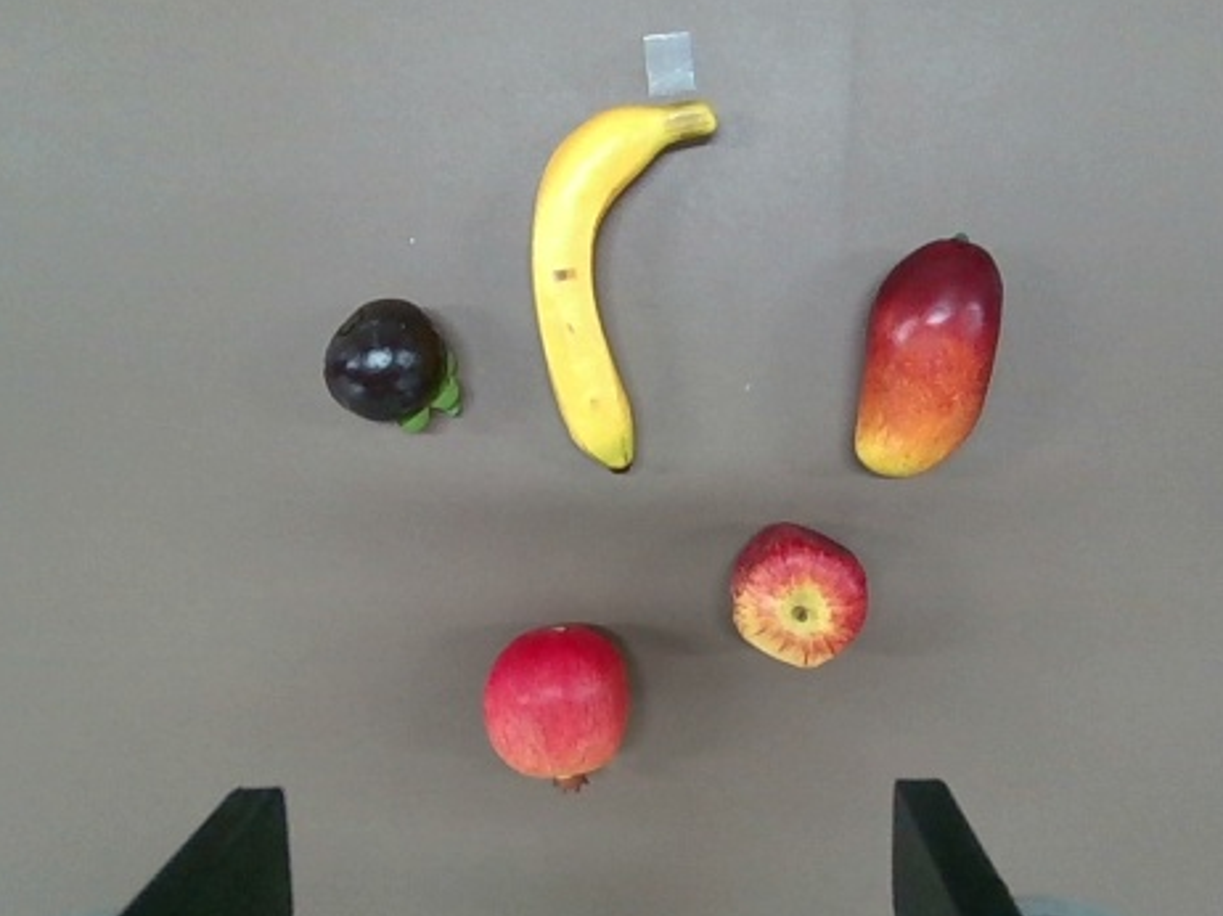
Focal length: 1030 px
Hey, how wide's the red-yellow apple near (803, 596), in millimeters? 70 mm.
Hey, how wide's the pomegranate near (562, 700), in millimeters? 76 mm.
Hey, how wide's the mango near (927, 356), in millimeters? 61 mm.
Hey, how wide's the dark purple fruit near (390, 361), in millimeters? 60 mm.
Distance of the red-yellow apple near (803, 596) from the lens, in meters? 0.497 m.
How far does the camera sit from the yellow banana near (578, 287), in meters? 0.502 m.
